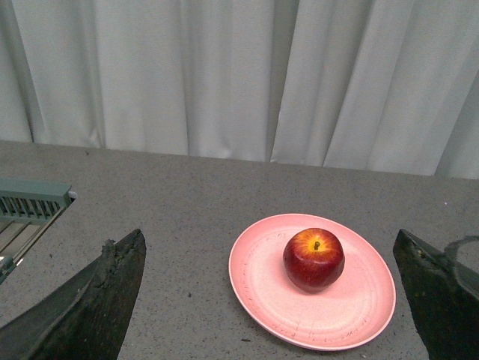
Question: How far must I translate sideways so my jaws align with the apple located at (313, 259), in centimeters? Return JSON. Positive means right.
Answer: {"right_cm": 8.4}

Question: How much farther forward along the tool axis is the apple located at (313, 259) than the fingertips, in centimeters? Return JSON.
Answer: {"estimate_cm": 19.8}

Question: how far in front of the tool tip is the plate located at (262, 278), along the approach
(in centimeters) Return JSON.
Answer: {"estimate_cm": 22.3}

